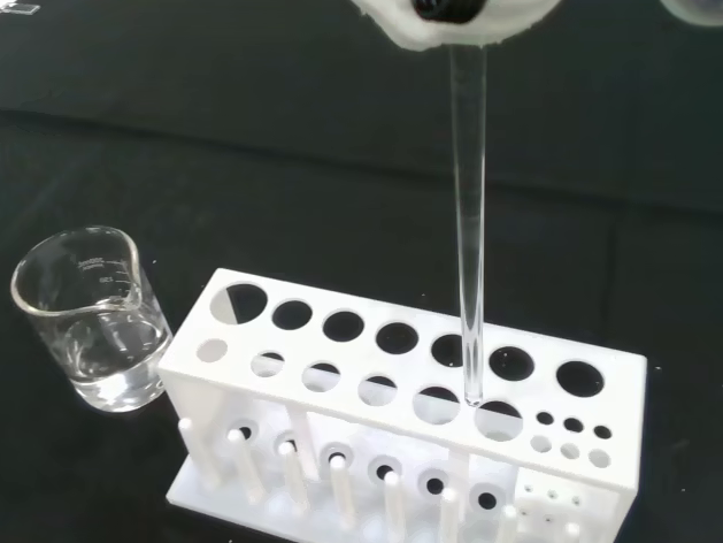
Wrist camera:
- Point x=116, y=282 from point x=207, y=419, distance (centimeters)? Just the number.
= 11.0
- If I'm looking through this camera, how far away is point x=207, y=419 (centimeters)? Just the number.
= 40.1
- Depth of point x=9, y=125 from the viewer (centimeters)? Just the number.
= 65.7
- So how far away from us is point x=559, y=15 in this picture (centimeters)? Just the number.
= 73.4
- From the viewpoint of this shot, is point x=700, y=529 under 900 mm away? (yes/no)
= yes
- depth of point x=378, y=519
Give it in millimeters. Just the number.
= 377
